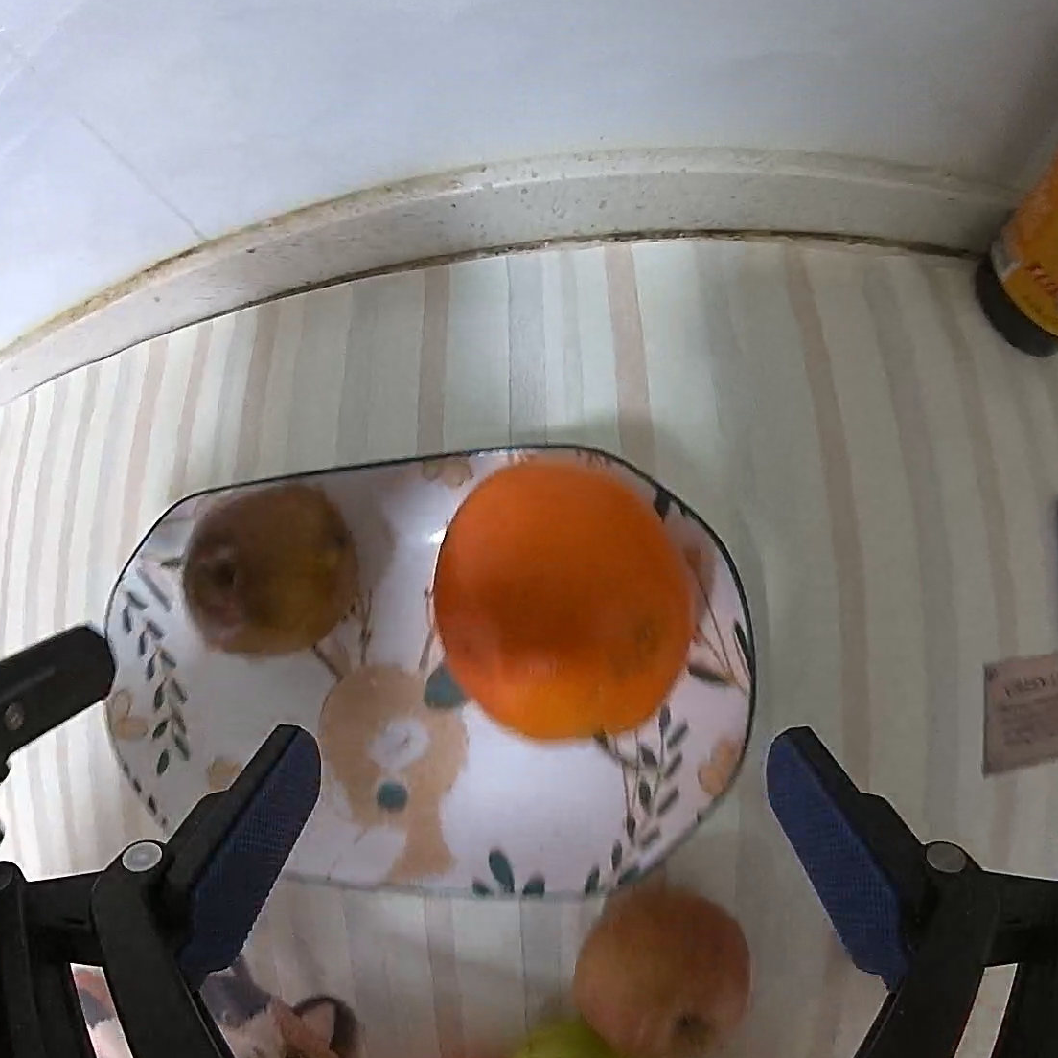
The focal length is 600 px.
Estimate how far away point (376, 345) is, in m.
0.253
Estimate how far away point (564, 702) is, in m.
0.150
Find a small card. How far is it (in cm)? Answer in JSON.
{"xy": [1037, 706], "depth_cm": 18.7}
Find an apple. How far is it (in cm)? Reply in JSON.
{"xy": [665, 966], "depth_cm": 15.0}
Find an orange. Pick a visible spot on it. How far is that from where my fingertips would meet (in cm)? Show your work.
Where the fingertips would meet: at (545, 733), depth ≈ 12.9 cm
Orange: at (563, 607), depth ≈ 14.4 cm
Forward = object depth - fingertip depth = 14.4 - 12.9 = 1.5 cm
Right of the fingertips ≈ 0.4 cm
Down from the fingertips ≈ -2.7 cm
Total distance = √(forward² + right² + down²) = √(1.5² + 0.4² + (-2.7)²) = 3.1 cm
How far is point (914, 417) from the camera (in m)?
0.214
